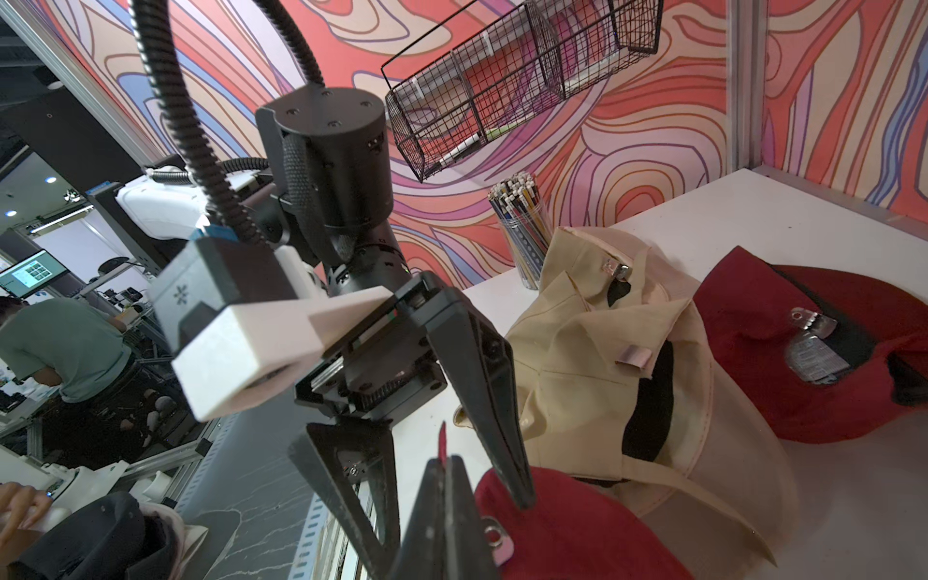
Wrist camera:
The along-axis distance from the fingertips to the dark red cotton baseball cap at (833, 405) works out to 0.12 meters.
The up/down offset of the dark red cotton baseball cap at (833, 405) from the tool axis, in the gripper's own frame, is 0.09 meters down.
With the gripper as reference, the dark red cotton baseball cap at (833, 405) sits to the right.
